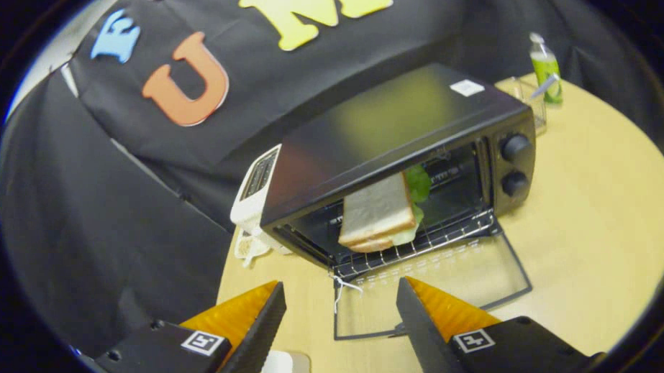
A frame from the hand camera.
Q1. Next: the white toaster at column 255, row 190 or the sandwich at column 378, row 213, which is closer to the camera?
A1. the sandwich

Q2. What distance is the oven at column 393, row 139 from the camera at?
A2. 22.8 centimeters

Q3. Estimate depth: point column 380, row 301.
A3. 29.2 centimeters

